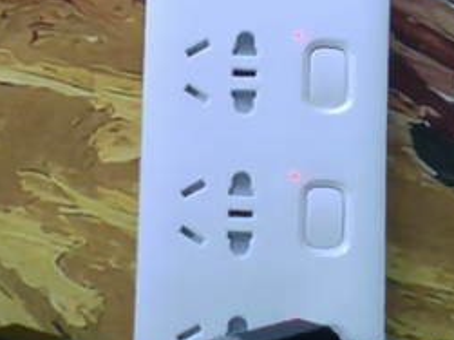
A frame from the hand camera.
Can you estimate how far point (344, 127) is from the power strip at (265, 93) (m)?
0.026 m.
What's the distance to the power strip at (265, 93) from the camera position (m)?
0.245 m.
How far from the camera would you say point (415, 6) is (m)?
0.277 m.
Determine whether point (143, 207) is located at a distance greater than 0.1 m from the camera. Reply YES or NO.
YES.
